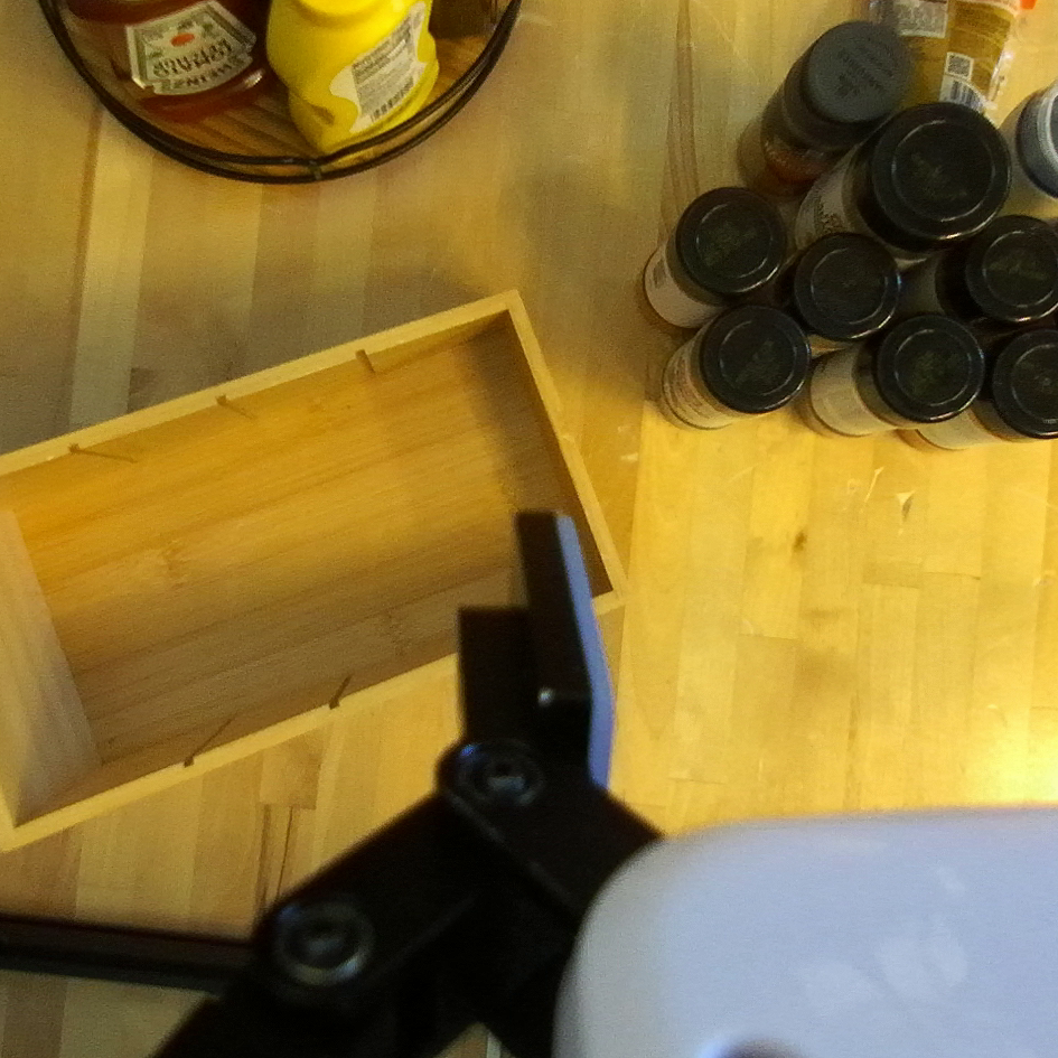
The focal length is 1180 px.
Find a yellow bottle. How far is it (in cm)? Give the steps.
Location: (354, 56)
Edges: (266, 31), (426, 21)
Span in pixels = √((426 - 266)² + (31 - 21)²) = 160 px
Physical span ≈ 6.6 cm
Depth = focal length × physical span / span in pixels = 1180 × 6.6 / 160 = 48.7 cm
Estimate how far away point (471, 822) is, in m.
0.10
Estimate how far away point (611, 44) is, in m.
0.58
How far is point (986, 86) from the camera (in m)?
0.56
